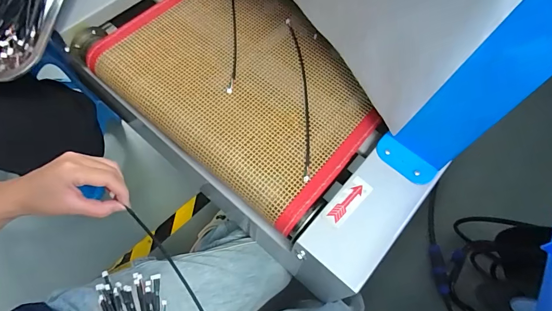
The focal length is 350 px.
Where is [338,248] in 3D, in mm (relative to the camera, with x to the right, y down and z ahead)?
(71, 105, 391)

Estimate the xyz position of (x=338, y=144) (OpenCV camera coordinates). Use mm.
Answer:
(83, -14, 465)

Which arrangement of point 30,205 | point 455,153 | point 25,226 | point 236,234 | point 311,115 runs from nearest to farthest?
point 30,205 → point 455,153 → point 311,115 → point 236,234 → point 25,226

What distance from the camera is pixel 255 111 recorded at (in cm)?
48.7

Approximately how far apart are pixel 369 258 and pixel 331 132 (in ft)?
0.564

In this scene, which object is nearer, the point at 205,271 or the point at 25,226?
the point at 205,271

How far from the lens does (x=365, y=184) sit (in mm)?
429

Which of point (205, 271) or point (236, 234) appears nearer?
point (205, 271)

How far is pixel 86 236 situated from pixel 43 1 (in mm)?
676

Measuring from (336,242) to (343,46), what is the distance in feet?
0.873

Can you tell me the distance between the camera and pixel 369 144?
0.483 m

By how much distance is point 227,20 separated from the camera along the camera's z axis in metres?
0.547

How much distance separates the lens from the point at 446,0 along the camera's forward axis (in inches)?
11.71

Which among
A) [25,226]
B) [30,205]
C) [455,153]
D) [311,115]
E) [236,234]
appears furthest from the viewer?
[25,226]

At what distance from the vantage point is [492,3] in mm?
268

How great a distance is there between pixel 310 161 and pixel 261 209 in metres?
0.088

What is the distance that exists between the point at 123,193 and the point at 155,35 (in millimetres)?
278

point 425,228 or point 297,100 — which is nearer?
point 297,100

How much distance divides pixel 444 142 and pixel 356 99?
5.78 inches

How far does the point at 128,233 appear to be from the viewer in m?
1.001

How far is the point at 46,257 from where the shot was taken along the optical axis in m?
0.949

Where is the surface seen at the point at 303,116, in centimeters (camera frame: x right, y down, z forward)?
(3.9, -5.4, 48.5)

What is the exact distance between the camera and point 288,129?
47.3cm
